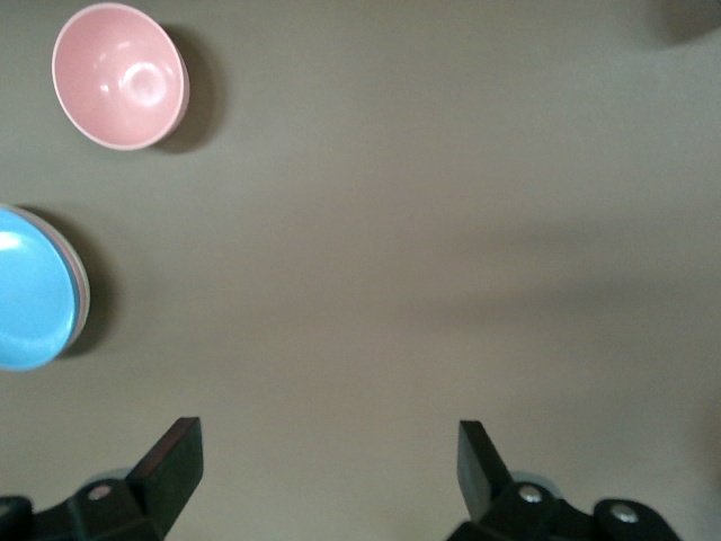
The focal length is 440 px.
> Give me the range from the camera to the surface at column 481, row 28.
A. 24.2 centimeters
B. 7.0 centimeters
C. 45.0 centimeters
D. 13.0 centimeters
C. 45.0 centimeters
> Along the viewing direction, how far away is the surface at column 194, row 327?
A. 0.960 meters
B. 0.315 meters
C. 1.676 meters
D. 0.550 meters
D. 0.550 meters
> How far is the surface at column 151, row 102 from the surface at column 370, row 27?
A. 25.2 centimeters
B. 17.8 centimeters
A. 25.2 centimeters
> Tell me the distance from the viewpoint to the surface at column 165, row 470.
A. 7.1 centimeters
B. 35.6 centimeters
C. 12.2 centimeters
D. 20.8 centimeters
C. 12.2 centimeters
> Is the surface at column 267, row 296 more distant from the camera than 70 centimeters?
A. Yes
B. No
B. No
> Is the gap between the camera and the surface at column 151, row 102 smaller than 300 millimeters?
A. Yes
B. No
B. No
